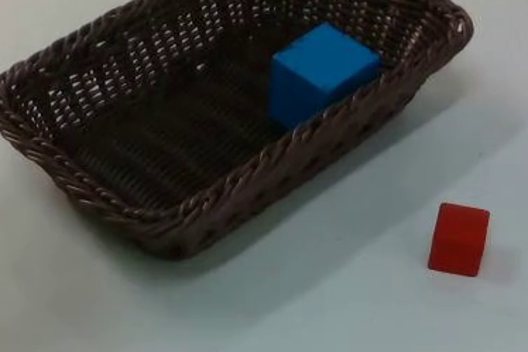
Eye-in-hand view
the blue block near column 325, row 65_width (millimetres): 68
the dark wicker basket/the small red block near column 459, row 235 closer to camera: small red block
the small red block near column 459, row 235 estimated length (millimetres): 39
